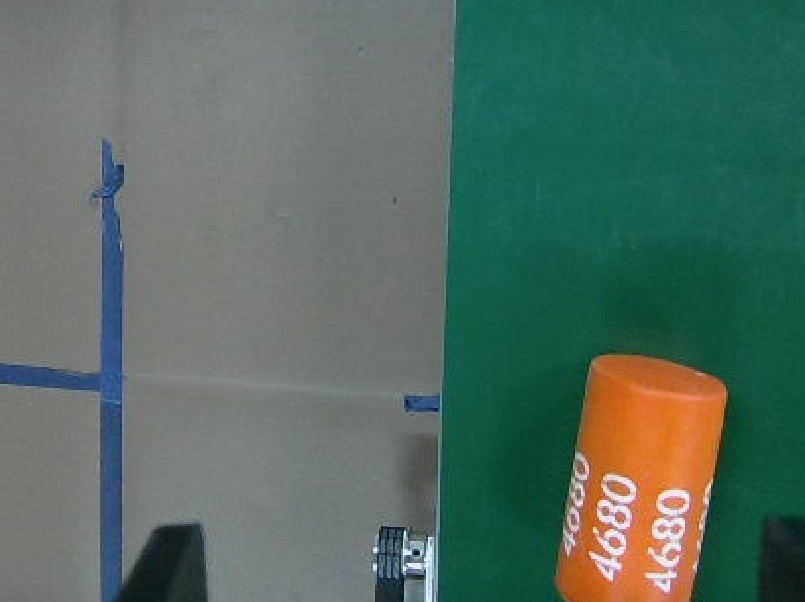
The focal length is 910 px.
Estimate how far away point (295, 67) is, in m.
0.40
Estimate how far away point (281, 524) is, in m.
0.42
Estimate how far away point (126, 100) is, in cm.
40.8
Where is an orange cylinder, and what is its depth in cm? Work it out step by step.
Position in the image: (644, 463)
Edge pixels: (571, 482), (707, 505)
Size in pixels = √((707 - 571)² + (505 - 482)²) = 138 px
Real size ≈ 4.5 cm
Distance = focal length · real size / size in pixels = 910 · 4.5 / 138 = 29.7 cm
